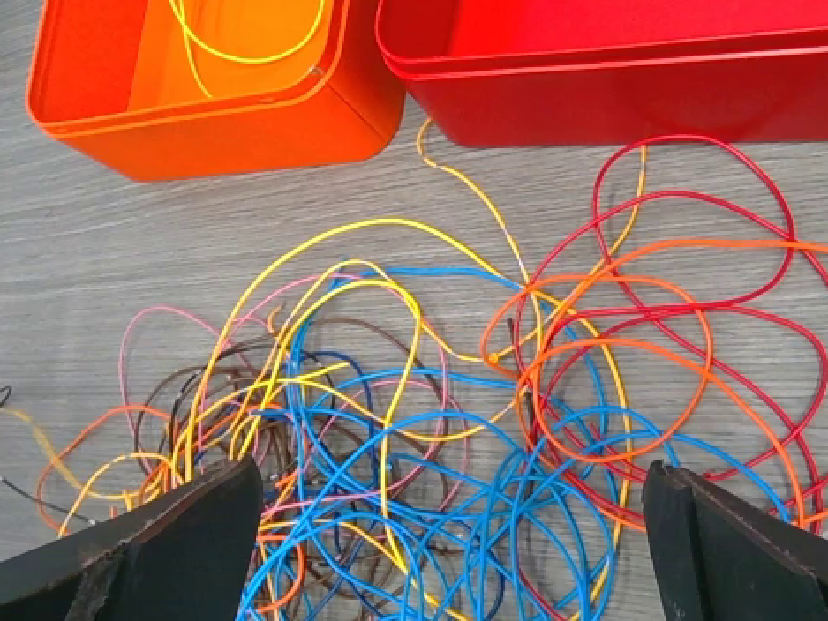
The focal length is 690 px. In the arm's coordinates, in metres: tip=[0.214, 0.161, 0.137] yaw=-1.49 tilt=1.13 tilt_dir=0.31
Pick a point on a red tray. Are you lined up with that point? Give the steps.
Red tray: at (802, 83)
Going straight down, the gripper lands at: (593, 509)
Gap right in the image ≈ 0.080 m
Gap up in the image ≈ 0.130 m
Image right, in the arm's axes = (cos(yaw), sin(yaw)) = (cos(-1.49), sin(-1.49)) = (0.081, -0.997)
Image up, in the arm's axes = (-sin(yaw), cos(yaw)) = (0.997, 0.081)
Move = gap right × image right + gap up × image up = 0.080 × (0.081, -0.997) + 0.130 × (0.997, 0.081) = (0.136, -0.069) m
Goal = tip + move = (0.214, 0.161) + (0.136, -0.069) = (0.350, 0.092) m
Distance to move = √(0.136² + (-0.069)²) = 0.153 m
Lined up (within 0.02 m)? 0.153 ≥ 0.02, so no
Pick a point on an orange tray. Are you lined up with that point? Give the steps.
Orange tray: at (115, 94)
Going straight down, the gripper lands at: (593, 509)
Gap right in the image ≈ -0.259 m
Gap up in the image ≈ 0.232 m
Image right, in the arm's axes = (cos(yaw), sin(yaw)) = (cos(-1.49), sin(-1.49)) = (0.081, -0.997)
Image up, in the arm's axes = (-sin(yaw), cos(yaw)) = (0.997, 0.081)
Move = gap right × image right + gap up × image up = -0.259 × (0.081, -0.997) + 0.232 × (0.997, 0.081) = (0.210, 0.277) m
Goal = tip + move = (0.214, 0.161) + (0.210, 0.277) = (0.424, 0.438) m
Distance to move = √(0.210² + 0.277²) = 0.348 m
Lined up (within 0.02 m)? 0.348 ≥ 0.02, so no
